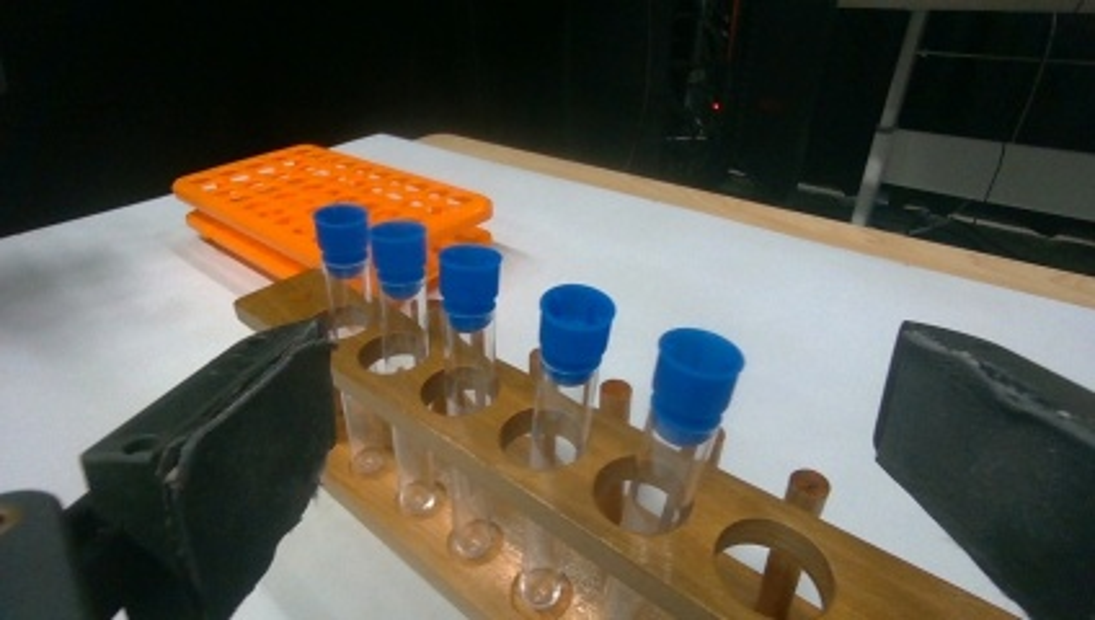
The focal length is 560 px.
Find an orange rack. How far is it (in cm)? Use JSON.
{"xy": [251, 197], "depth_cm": 40.6}
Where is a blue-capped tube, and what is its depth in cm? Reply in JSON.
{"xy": [339, 220], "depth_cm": 17.5}
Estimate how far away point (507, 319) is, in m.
0.346
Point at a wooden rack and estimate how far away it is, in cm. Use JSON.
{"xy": [675, 567], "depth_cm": 11.3}
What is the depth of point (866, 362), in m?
0.300
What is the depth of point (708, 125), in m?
2.025
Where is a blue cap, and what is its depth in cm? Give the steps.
Pixel: (577, 306)
Endpoints: (577, 285), (577, 383)
Span in pixels = 383 - 285 = 98 px
Actual span ≈ 2.2 cm
Depth = focal length * actual span / span in pixels = 560 * 2.2 / 98 = 12.6 cm
